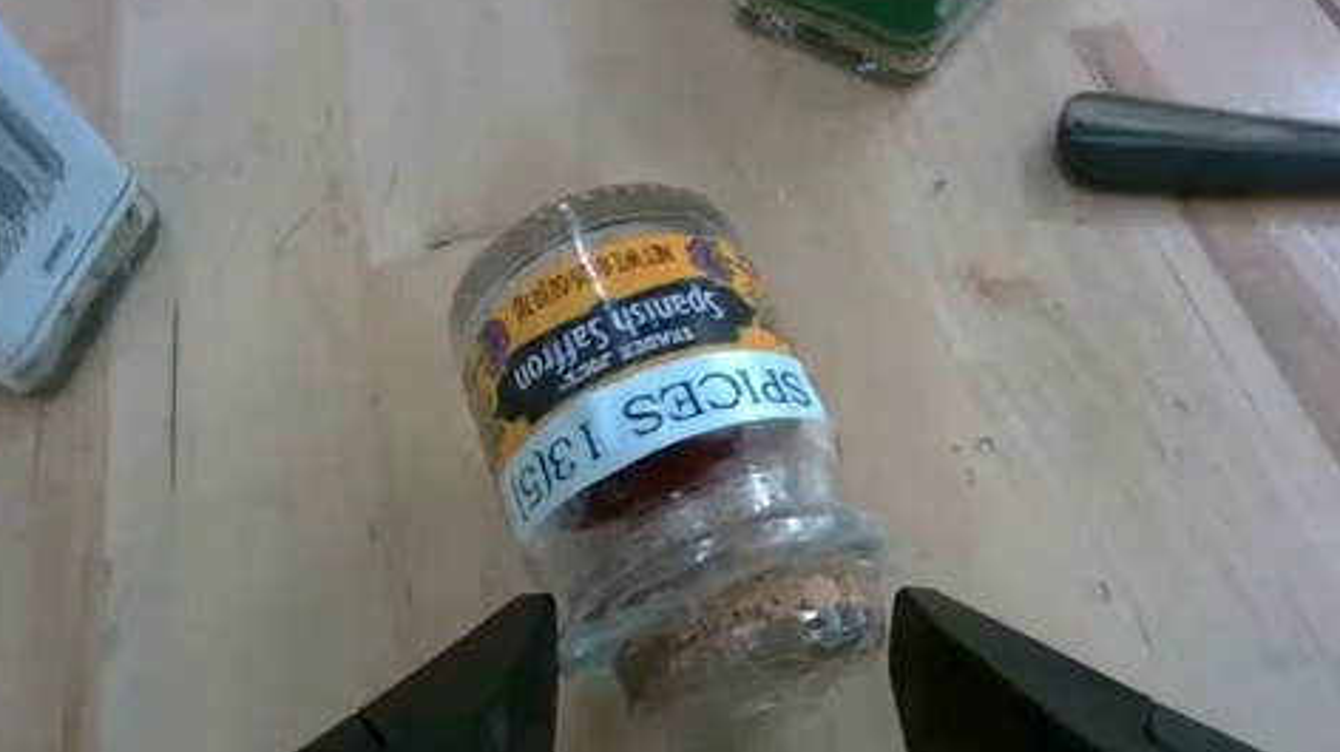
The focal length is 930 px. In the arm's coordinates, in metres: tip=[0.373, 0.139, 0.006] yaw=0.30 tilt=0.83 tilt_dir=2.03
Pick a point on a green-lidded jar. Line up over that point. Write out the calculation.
Green-lidded jar: pixel (884, 24)
Spot straight below the gripper: (746, 646)
Error right in the image ≈ 0.027 m
Error up in the image ≈ 0.108 m
Image right, in the arm's axes = (cos(yaw), sin(yaw)) = (cos(0.30), sin(0.30)) = (0.955, 0.296)
Image up, in the arm's axes = (-sin(yaw), cos(yaw)) = (-0.296, 0.955)
Move = error right × image right + error up × image up = 0.027 × (0.955, 0.296) + 0.108 × (-0.296, 0.955) = (-0.006, 0.111) m
New position = tip + move = (0.373, 0.139) + (-0.006, 0.111) = (0.367, 0.250) m
Length of the move = √((-0.006)² + 0.111²) = 0.111 m
Lined up before moving (within 0.02 m)? 0.111 ≥ 0.02, so no
